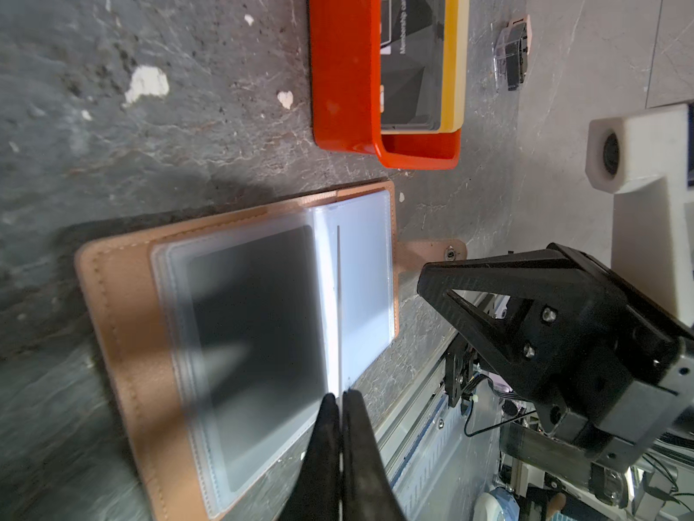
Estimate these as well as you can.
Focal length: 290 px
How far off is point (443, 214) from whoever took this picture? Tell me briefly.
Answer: Looking through the camera, point (443, 214) is about 11.0 in away.
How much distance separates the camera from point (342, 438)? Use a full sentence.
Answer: From where the picture was taken, point (342, 438) is about 3.1 in away.
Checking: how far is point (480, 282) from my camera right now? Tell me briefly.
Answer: The camera depth at point (480, 282) is 6.1 in.
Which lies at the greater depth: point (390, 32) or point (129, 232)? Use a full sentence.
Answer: Of point (390, 32) and point (129, 232), the more distant from the viewpoint is point (390, 32).
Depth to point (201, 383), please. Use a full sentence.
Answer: From the viewpoint of this photo, point (201, 383) is 4.0 in away.
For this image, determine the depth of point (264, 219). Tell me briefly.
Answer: The depth of point (264, 219) is 4.4 in.
